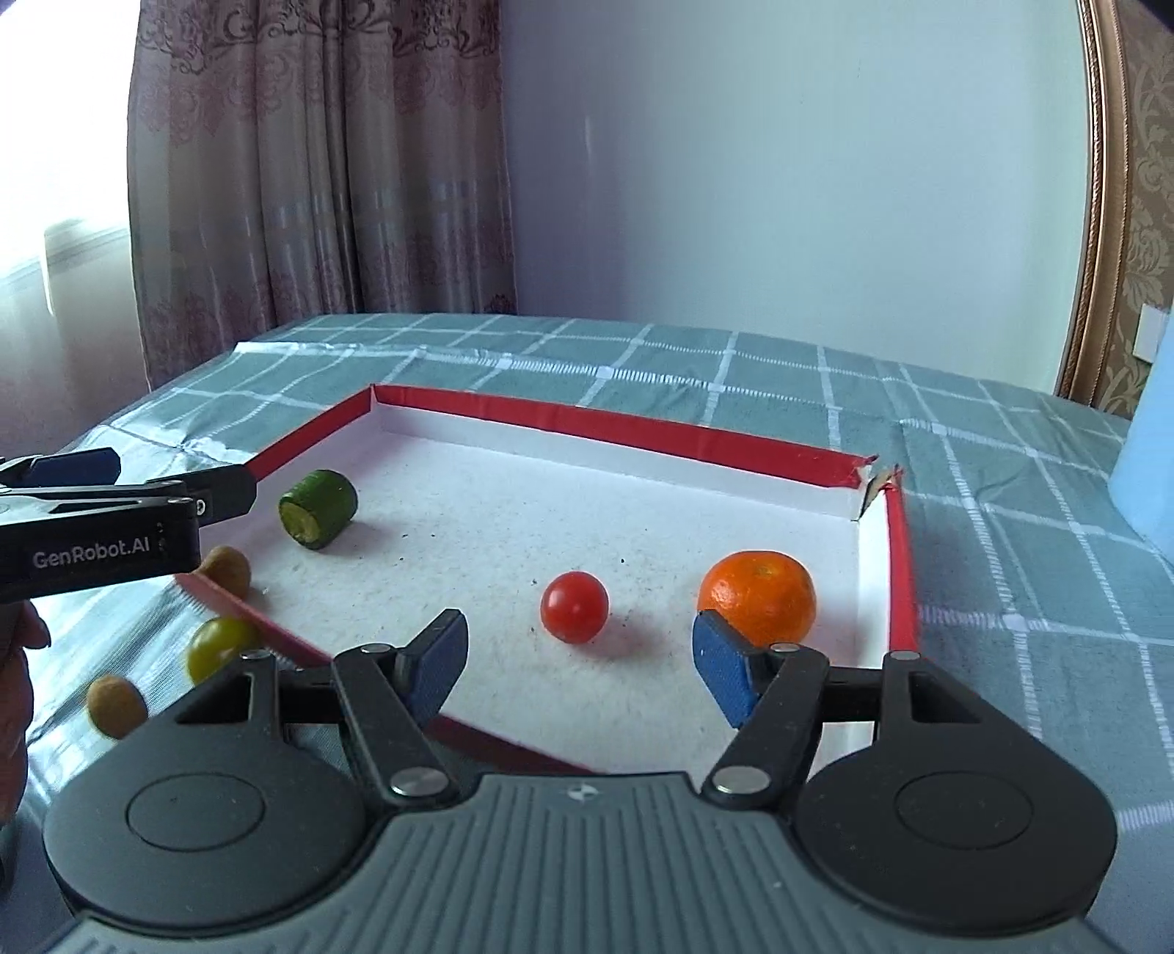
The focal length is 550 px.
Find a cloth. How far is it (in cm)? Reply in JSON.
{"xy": [1045, 601], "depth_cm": 20.1}
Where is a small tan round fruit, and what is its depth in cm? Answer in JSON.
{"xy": [226, 564], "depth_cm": 21.0}
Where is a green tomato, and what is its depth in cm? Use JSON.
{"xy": [218, 641], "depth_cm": 16.5}
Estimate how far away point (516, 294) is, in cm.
131.7
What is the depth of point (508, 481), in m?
0.303
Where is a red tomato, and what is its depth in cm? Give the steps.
Position in the image: (577, 597)
Opposite edges: (558, 638), (590, 575)
Apparent size = √((590 - 558)² + (638 - 575)²) = 71 px
Physical size ≈ 2.7 cm
Distance from the camera = focal length × physical size / apparent size = 550 × 2.7 / 71 = 20.9 cm
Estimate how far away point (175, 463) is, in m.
0.340
